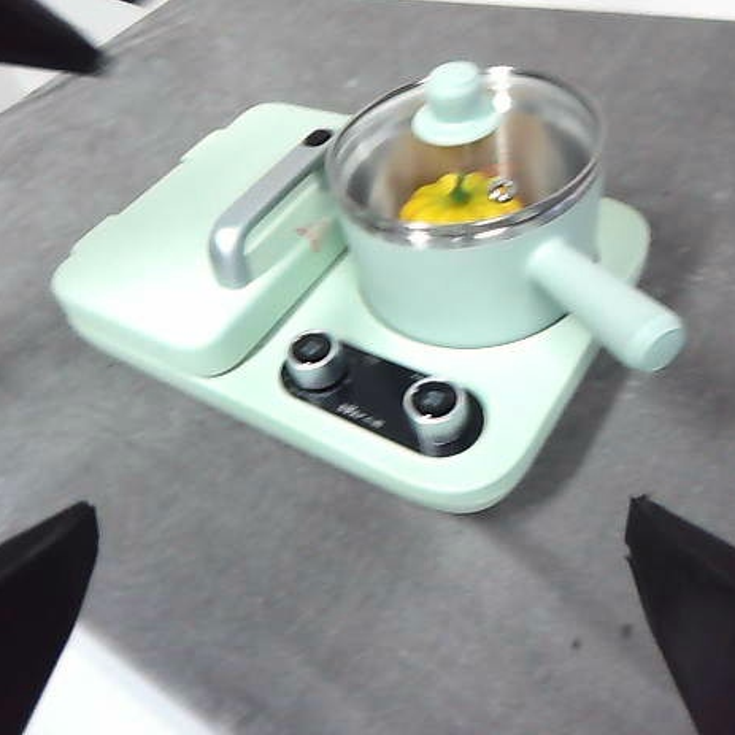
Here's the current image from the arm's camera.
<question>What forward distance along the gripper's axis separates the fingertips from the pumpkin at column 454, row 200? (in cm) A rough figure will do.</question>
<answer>Approximately 33 cm.</answer>
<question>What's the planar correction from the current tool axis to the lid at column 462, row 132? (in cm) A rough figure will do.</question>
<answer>It's 5 cm to the right and 4 cm up.</answer>
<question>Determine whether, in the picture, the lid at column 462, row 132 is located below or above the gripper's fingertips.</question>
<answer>In the picture, the lid at column 462, row 132 is above the gripper's fingertips.</answer>
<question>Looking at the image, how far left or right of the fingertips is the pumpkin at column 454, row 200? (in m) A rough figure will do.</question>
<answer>0.06 m to the right, more or less.</answer>
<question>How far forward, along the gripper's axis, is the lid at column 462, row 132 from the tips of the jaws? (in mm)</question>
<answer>Roughly 293 mm.</answer>
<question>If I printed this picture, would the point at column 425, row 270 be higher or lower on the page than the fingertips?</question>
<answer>The point at column 425, row 270 is higher in the picture.</answer>
